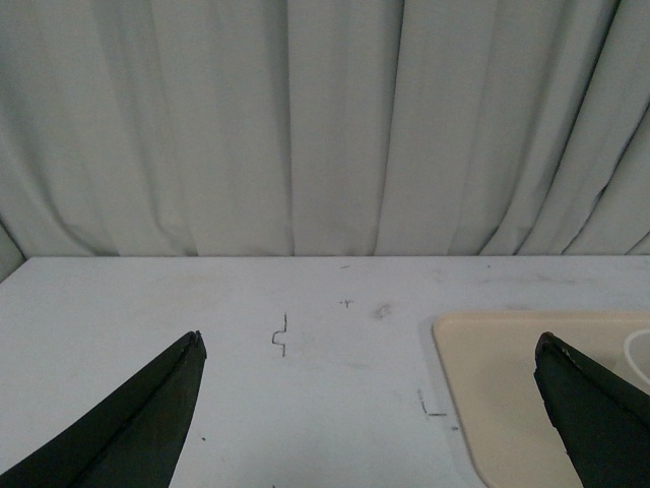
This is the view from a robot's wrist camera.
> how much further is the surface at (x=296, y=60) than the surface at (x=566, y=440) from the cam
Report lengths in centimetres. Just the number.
34.7
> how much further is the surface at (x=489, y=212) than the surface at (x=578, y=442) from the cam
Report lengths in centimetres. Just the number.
48.8
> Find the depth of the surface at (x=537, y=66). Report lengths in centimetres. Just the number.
45.8
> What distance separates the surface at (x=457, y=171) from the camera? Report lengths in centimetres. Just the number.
52.0
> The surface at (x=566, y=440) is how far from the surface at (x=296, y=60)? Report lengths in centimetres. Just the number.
43.4
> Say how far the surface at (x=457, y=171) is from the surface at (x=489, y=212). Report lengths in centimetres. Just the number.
9.6
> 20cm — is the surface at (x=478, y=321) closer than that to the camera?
No
